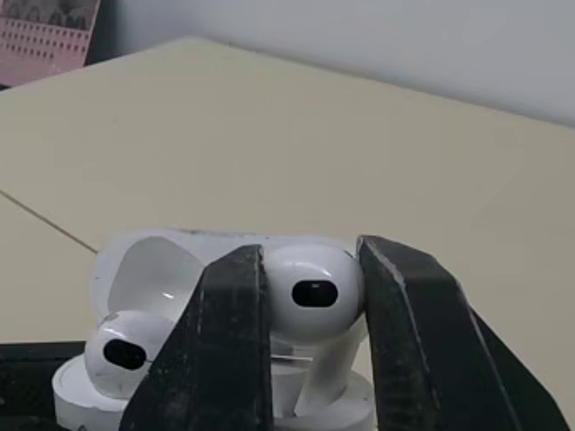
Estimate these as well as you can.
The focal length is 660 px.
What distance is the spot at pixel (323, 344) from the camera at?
Estimated at 10.0 centimetres.
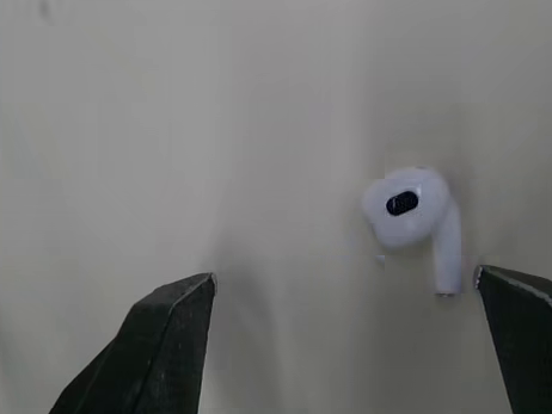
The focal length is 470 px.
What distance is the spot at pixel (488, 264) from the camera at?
Estimated at 9.6 centimetres.
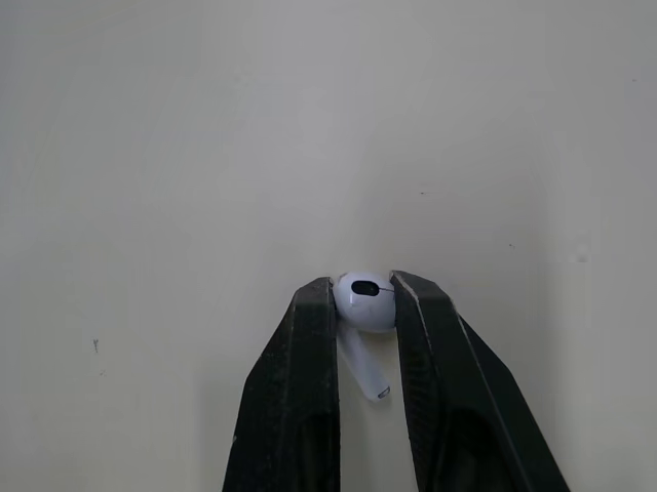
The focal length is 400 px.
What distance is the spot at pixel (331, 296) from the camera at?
Estimated at 8.2 centimetres.
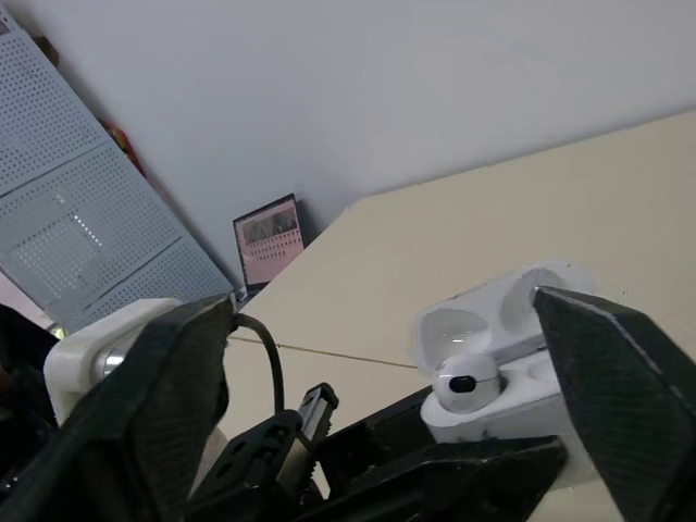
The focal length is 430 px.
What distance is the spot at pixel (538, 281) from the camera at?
Estimated at 11.6 centimetres.
